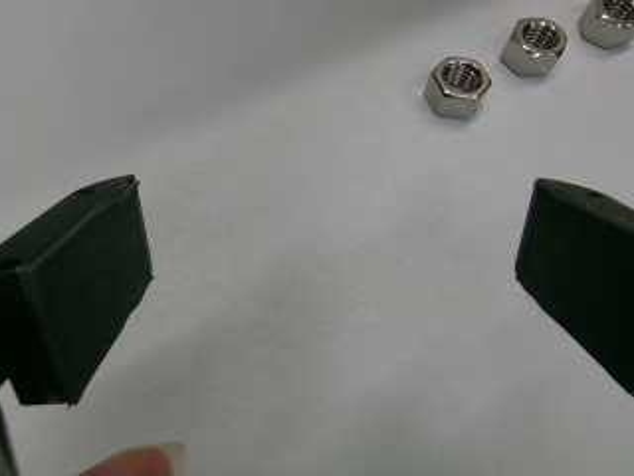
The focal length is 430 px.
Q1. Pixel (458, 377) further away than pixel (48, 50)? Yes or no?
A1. No

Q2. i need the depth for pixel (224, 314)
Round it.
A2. Around 14 centimeters

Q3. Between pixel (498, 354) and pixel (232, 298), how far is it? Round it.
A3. Around 9 centimeters

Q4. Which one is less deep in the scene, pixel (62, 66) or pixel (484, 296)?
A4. Pixel (484, 296)

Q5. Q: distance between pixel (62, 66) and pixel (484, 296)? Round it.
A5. Around 19 centimeters

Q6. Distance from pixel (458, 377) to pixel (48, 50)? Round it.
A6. Around 21 centimeters

